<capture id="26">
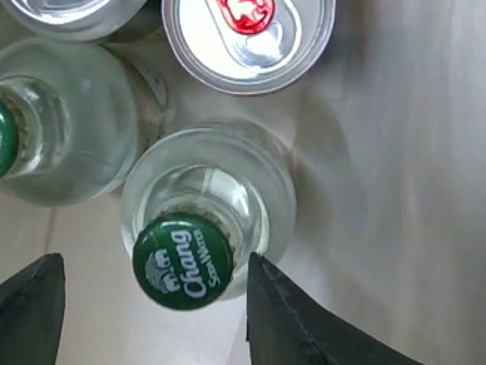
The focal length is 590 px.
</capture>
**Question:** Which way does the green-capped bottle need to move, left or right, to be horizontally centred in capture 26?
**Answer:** right

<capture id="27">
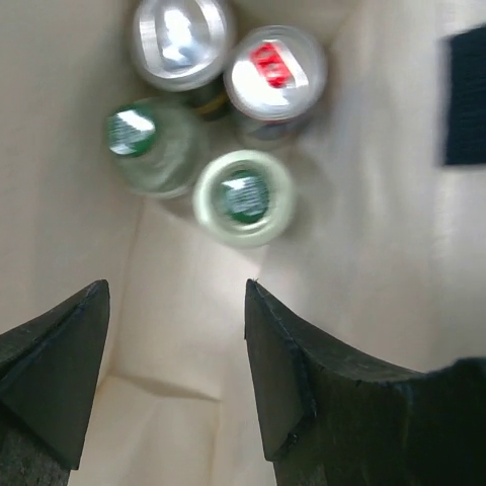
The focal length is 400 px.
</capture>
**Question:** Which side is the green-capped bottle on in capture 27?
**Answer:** left

